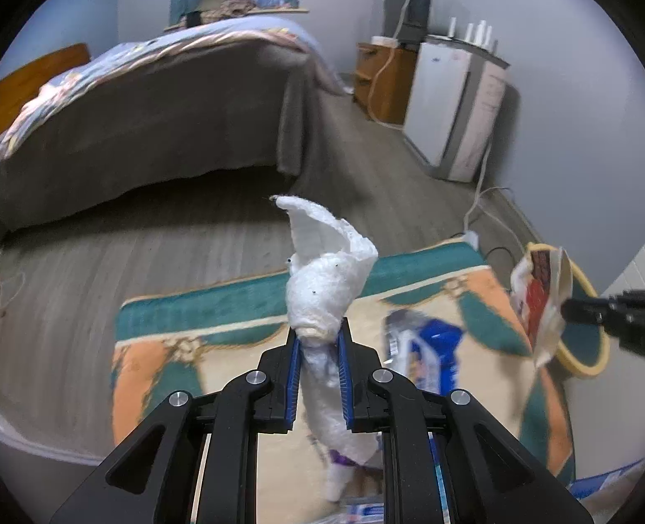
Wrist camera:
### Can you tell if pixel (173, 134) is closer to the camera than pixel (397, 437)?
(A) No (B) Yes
(A) No

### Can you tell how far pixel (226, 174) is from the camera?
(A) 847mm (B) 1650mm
(A) 847mm

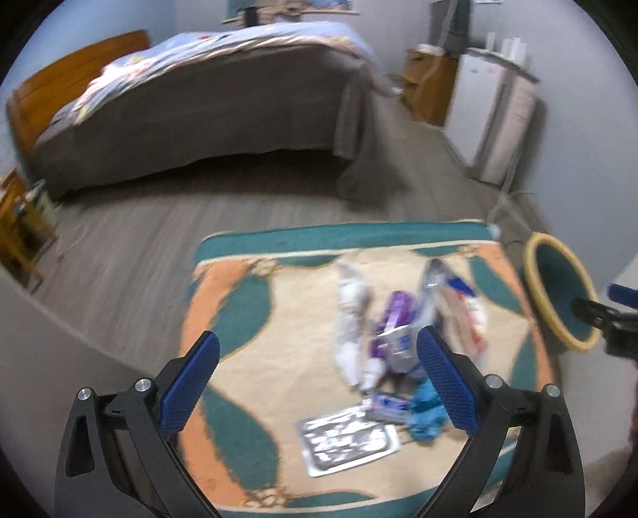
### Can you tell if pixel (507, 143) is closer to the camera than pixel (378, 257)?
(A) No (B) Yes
(A) No

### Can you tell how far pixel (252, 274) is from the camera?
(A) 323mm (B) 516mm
(A) 323mm

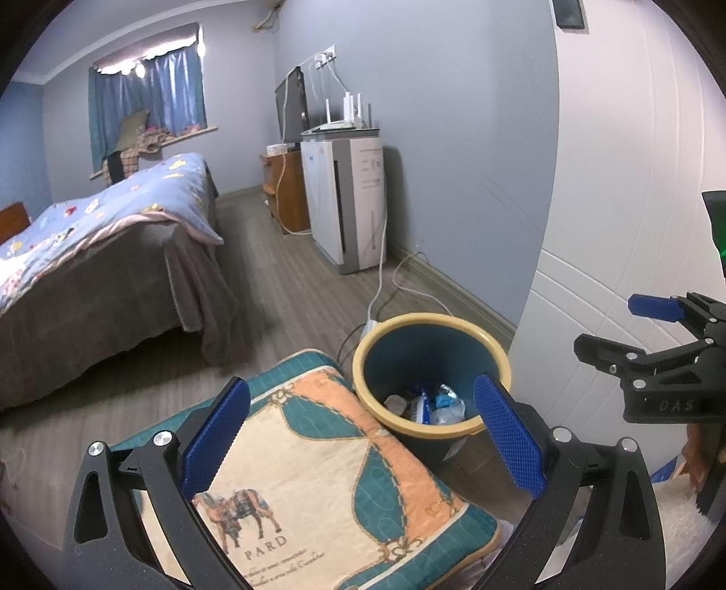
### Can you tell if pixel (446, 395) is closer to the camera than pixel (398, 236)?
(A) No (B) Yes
(B) Yes

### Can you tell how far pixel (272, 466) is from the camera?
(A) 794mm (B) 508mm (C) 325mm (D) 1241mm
(C) 325mm

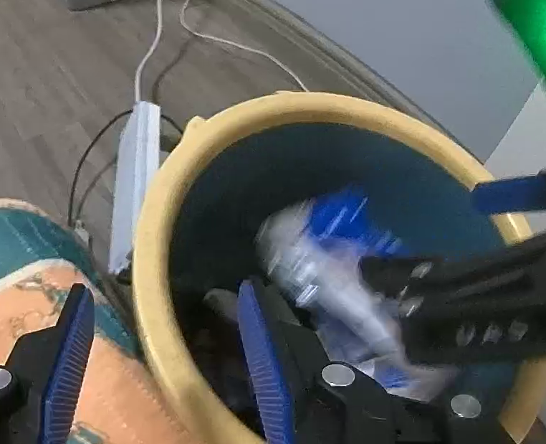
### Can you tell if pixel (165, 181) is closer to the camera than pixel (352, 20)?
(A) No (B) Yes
(B) Yes

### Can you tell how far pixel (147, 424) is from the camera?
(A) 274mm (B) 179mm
(B) 179mm

